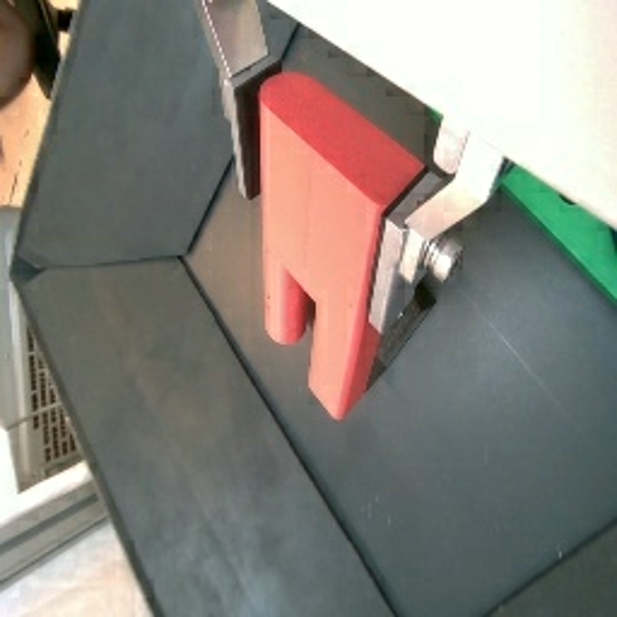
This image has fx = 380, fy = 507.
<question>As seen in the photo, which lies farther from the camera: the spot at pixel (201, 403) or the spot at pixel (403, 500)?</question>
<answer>The spot at pixel (201, 403).</answer>
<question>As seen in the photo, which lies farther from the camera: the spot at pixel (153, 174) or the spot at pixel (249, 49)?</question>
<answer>The spot at pixel (153, 174).</answer>
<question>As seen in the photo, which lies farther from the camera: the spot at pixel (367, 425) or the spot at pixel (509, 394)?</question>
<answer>The spot at pixel (367, 425).</answer>
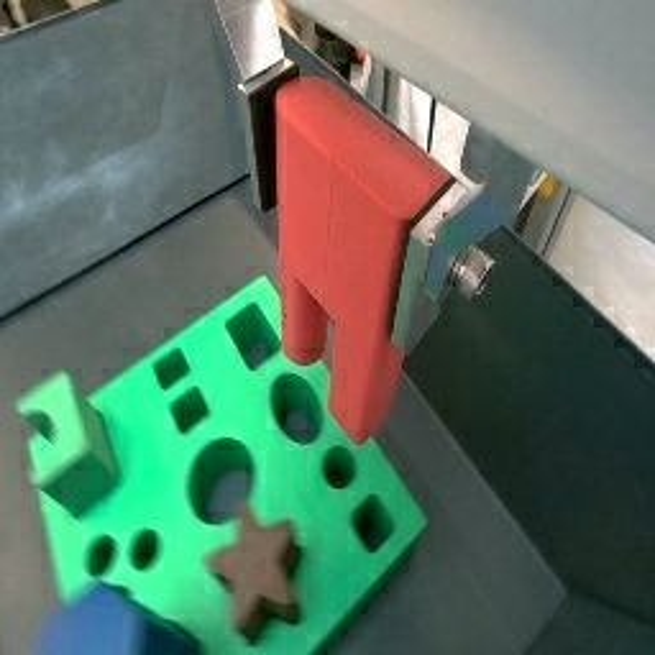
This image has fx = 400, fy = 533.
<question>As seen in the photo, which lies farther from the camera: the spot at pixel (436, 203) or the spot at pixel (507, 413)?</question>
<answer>The spot at pixel (507, 413).</answer>
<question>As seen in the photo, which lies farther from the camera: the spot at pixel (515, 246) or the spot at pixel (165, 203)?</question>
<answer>The spot at pixel (165, 203).</answer>
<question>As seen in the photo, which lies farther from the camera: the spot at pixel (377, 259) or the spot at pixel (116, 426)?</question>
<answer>The spot at pixel (116, 426).</answer>
